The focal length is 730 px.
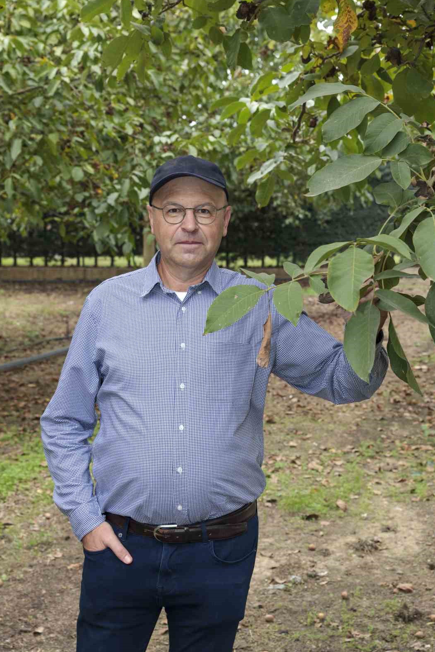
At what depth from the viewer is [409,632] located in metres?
4.15

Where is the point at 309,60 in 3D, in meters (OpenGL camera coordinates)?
(0.43, 1.25, -3.40)

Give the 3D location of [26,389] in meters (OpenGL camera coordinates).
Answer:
(-2.44, -0.82, -9.27)

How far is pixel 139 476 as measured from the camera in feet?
7.60

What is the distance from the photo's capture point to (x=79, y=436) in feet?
8.23

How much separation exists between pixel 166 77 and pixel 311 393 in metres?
7.52

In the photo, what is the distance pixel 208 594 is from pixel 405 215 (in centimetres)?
139

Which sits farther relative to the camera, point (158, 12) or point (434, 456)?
point (434, 456)

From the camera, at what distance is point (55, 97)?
6409 mm

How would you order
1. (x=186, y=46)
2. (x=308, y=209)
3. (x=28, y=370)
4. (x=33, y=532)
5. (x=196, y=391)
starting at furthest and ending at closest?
(x=308, y=209), (x=28, y=370), (x=186, y=46), (x=33, y=532), (x=196, y=391)

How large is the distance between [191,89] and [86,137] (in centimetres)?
256

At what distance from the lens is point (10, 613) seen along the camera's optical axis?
440cm

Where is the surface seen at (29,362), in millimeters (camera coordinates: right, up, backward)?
(-2725, -536, -10517)

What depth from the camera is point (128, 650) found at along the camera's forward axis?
243cm

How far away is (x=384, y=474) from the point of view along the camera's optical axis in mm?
6593

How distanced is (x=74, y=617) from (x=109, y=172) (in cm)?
519

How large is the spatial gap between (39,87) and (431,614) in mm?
5445

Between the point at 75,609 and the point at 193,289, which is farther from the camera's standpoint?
the point at 75,609

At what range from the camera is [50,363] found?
35.3 feet

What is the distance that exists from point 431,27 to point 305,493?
14.2 feet

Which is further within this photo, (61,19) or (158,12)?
(61,19)

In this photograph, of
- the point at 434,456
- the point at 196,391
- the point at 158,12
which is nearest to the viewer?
the point at 196,391

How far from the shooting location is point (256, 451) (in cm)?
247
